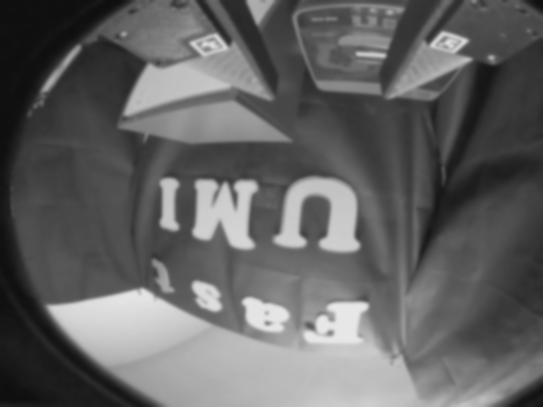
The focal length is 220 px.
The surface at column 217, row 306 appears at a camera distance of 0.993m.
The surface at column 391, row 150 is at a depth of 0.646m.
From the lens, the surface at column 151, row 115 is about 0.346m away.
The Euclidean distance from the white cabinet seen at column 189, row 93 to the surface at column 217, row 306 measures 1.081m.
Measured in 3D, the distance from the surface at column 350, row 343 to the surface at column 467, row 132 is 1.026m.
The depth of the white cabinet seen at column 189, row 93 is 0.302m.
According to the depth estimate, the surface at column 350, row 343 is 0.721m from the camera.
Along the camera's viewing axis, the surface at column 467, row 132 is 0.370m out.
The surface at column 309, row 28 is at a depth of 0.279m.
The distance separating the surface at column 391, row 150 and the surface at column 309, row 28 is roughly 0.546m.
